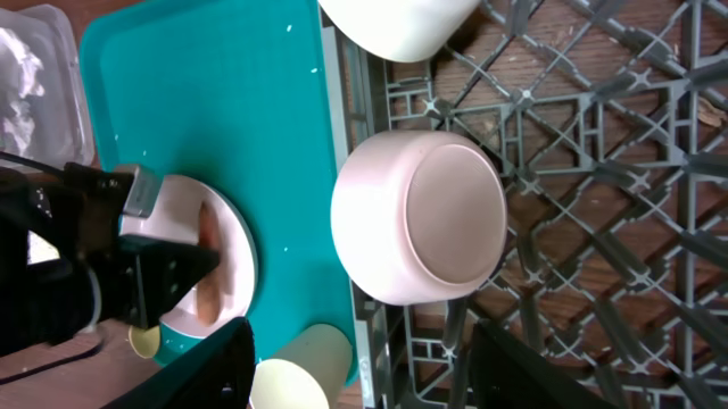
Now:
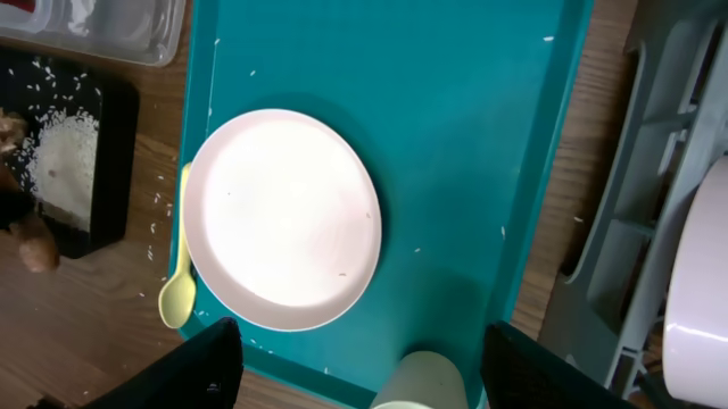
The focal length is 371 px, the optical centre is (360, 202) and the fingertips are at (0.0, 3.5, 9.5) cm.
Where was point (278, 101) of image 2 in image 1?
[168, 169]
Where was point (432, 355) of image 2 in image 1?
[320, 325]
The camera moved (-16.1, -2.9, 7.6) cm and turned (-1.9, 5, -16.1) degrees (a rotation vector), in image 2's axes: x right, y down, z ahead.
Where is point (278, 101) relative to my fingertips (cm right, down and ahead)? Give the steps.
Same point in image 1: (168, 169)
Lens distortion: small
Without the rotation = (168, 169) rotated by (1.9, -5, 16.1) degrees = (144, 95)
Disparity in x = 144 - 278 = -134 px
Pixels from centre = 144 - 360 = -216 px
Depth = (focal length * move right - pixels from centre * move ahead) / disparity = (371 * (-16.1) - (-216) * 7.6) / (-134) = (-5973.1 - (-1641.6)) / (-134) = -4331.5 / (-134) = 32.3 cm
Right of the camera = (x - centre x) * depth / focal length = (278 - 360) * 32.3 / 371 = -7.1 cm
Down from the camera = (y - centre y) * depth / focal length = (101 - 202) * 32.3 / 371 = -8.8 cm
From the fingertips = (right, down, depth) - fingertips = (-7.1, -8.8, 32.3) - (0.0, 3.5, 9.5) = (-7.1, -12.3, 22.8) cm
Is that point where the fingertips would close? no
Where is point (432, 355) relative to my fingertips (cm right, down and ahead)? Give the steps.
Same point in image 1: (320, 325)
Lens distortion: small
Without the rotation = (320, 325) rotated by (1.9, -5, 16.1) degrees = (257, 293)
Disparity in x = 257 - 432 = -175 px
Pixels from centre = 257 - 360 = -103 px
Depth = (focal length * move right - pixels from centre * move ahead) / disparity = (371 * (-16.1) - (-103) * 7.6) / (-175) = (-5973.1 - (-782.8)) / (-175) = -5190.3 / (-175) = 29.7 cm
Right of the camera = (x - centre x) * depth / focal length = (432 - 360) * 29.7 / 371 = 5.8 cm
Down from the camera = (y - centre y) * depth / focal length = (355 - 202) * 29.7 / 371 = 12.2 cm
From the fingertips = (right, down, depth) - fingertips = (5.8, 12.2, 29.7) - (0.0, 3.5, 9.5) = (5.8, 8.7, 20.2) cm
Is that point where the fingertips would close? no
